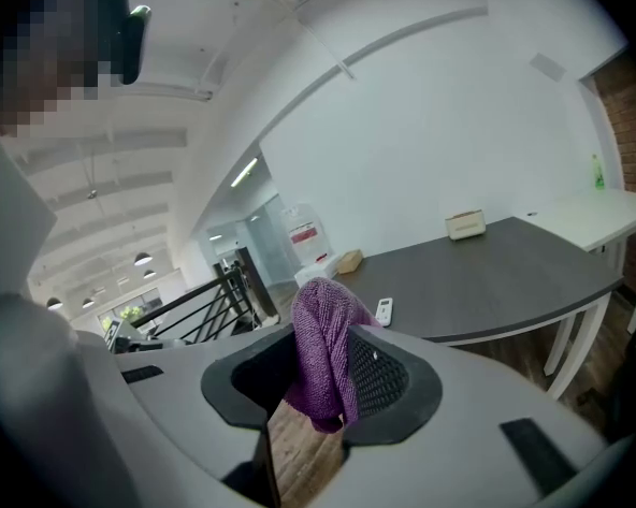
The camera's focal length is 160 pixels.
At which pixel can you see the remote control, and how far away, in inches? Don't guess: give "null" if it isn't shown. column 384, row 310, 19.8 in
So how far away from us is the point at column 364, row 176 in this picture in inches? Close to 38.8 in.
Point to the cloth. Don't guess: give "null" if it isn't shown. column 321, row 359
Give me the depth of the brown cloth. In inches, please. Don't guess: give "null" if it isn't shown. null
